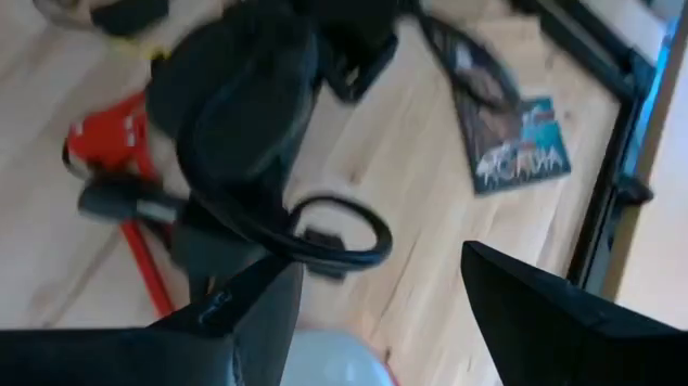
* **distance from camera to pixel (582, 163):** 49.1 cm
* **distance from camera to pixel (101, 171):** 30.2 cm
* **distance from camera to pixel (551, 46):** 49.4 cm
* **distance from camera to pixel (302, 213):** 35.3 cm
